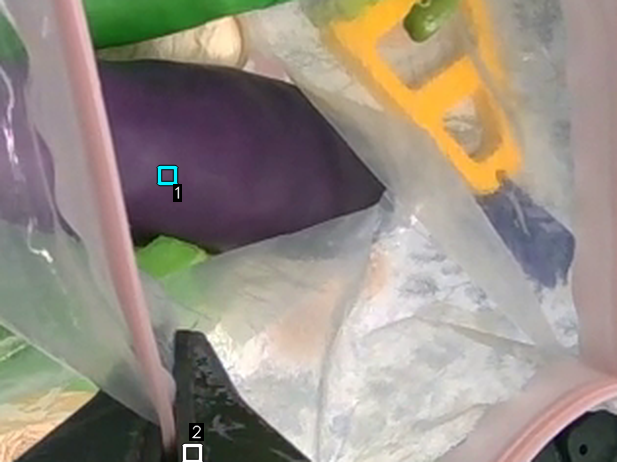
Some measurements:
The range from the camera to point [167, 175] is 17.3 centimeters.
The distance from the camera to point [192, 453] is 8.9 centimeters.
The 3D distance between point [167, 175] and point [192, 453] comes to 9.3 centimeters.
